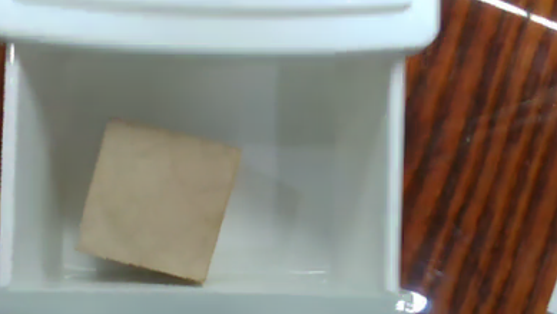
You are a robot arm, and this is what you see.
How wide should I open the fingers to get around the tan squarish block at (163, 178)? 5.5 cm
Work out how far the tan squarish block at (163, 178) is from the camera's viewpoint. 26.5 cm
